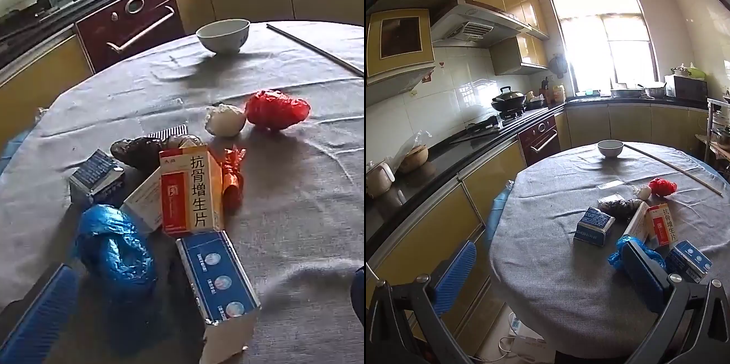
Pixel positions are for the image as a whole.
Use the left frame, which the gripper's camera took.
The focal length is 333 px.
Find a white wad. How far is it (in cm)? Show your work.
Pixel: (225, 120)
Endpoints: (205, 118), (245, 124)
Span in the image = sqrt((245 - 205)^2 + (124 - 118)^2) = 40 px
Physical span ≈ 5.3 cm
Distance = focal length * physical span / span in the image = 333 * 5.3 / 40 = 44.1 cm
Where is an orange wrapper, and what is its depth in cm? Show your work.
Pixel: (232, 174)
Endpoints: (228, 214), (232, 147)
Span in the image = sqrt((232 - 228)^2 + (214 - 147)^2) = 67 px
Physical span ≈ 7.6 cm
Distance = focal length * physical span / span in the image = 333 * 7.6 / 67 = 37.8 cm
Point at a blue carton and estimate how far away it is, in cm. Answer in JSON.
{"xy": [96, 178], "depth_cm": 37.6}
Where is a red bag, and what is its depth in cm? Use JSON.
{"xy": [276, 109], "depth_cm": 41.1}
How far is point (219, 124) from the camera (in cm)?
42.8
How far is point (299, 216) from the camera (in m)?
0.32
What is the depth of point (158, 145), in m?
0.40
